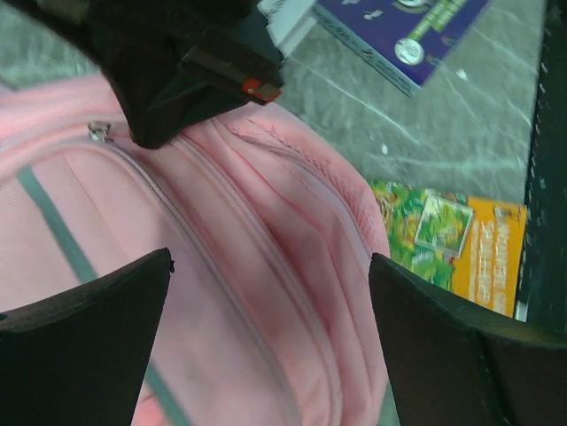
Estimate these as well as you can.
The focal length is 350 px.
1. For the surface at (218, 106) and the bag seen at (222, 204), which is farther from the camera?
The bag seen at (222, 204).
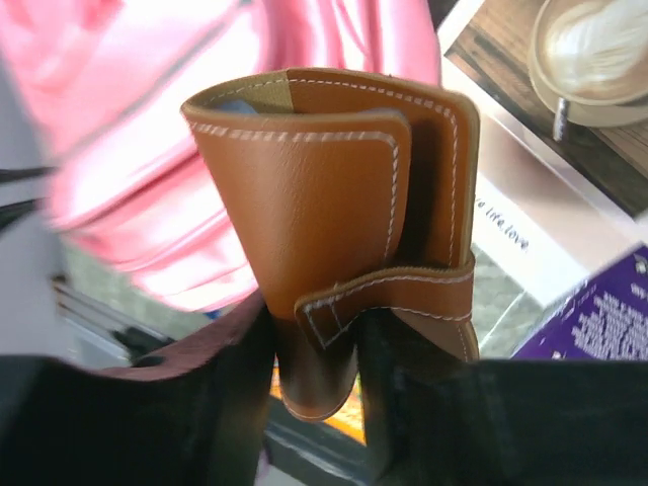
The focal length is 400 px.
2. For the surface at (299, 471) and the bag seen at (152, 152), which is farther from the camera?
The surface at (299, 471).
